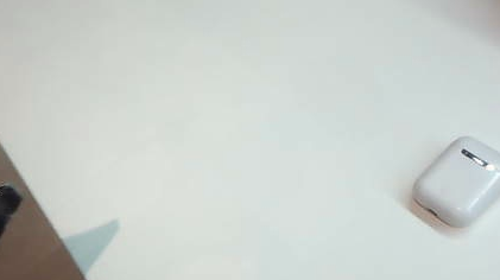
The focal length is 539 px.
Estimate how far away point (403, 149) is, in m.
0.386
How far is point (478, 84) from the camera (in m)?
0.385
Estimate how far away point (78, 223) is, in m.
0.475
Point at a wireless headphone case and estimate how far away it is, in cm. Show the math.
Pixel: (462, 180)
Opposite edges: (431, 214), (495, 149)
Size in the image = √((495 - 431)² + (214 - 149)²) = 91 px
Actual size ≈ 5.6 cm
Distance = focal length × actual size / size in the image = 539 × 5.6 / 91 = 33.2 cm
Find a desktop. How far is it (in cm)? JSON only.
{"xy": [260, 82], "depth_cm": 46.2}
